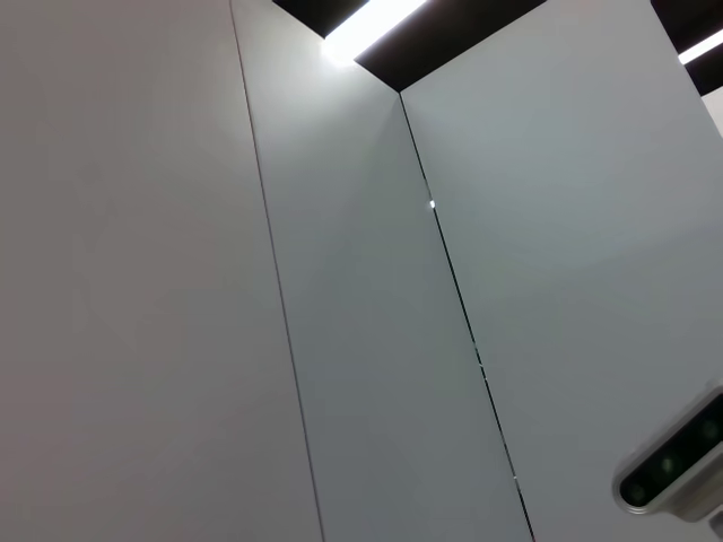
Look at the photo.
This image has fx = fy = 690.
### Need depth of the spot at pixel column 494, row 272 from the camera. No need to be exact.
Around 109cm.

### the camera and the spot at pixel column 245, row 491 more than 40cm apart? Yes or no?
Yes.

### What's the range from the camera to the spot at pixel column 424, row 514? No need to be exact.
Around 75cm.

### Estimate the real-world distance between the spot at pixel column 54, row 468 and the spot at pixel column 491, row 138. No need to be exact.
Around 91cm.

### I wonder if the spot at pixel column 491, row 138 is further away from the camera than the spot at pixel column 54, row 468. Yes or no?
Yes.

### What's the z-distance of the spot at pixel column 582, row 67 from the camera? No need to be exact.
Around 108cm.

